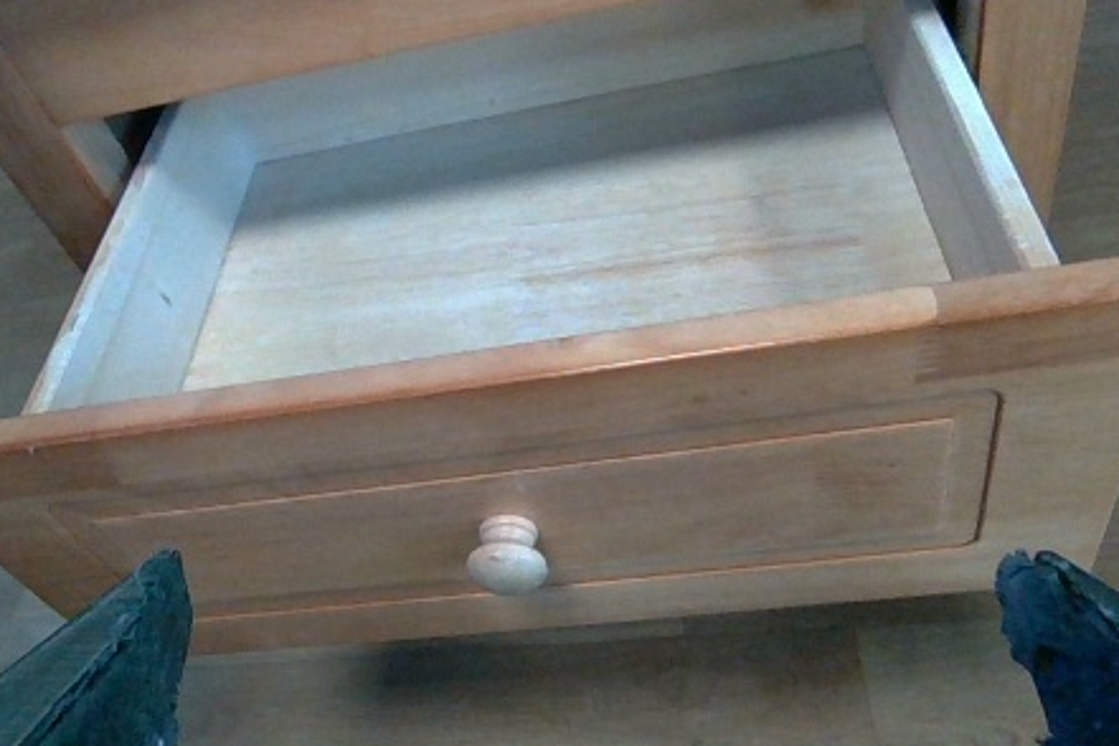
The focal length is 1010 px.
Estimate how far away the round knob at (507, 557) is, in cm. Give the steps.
Physical size: about 2.3 cm
Opposite edges: (507, 516), (507, 592)
Size in the image = 592 - 516 = 76 px
Depth = focal length * physical size / size in the image = 1010 * 2.3 / 76 = 30.6 cm
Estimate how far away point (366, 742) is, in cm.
64.8
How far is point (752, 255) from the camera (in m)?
0.420
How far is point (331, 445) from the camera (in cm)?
29.1
